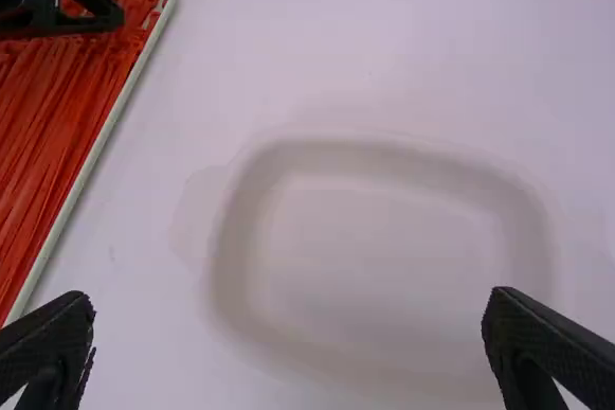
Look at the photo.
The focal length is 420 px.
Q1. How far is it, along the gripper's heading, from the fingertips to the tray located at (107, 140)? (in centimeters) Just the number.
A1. 23.2

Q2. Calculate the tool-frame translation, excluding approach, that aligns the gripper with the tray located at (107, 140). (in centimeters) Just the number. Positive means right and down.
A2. (-14.5, 5.6)

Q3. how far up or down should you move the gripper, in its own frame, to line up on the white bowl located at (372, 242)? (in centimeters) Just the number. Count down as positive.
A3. 8.9

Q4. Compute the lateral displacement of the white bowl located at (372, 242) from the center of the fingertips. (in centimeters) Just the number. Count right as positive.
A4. 5.2

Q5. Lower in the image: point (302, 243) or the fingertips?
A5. the fingertips

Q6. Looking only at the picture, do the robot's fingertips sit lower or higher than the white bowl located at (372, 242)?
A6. lower

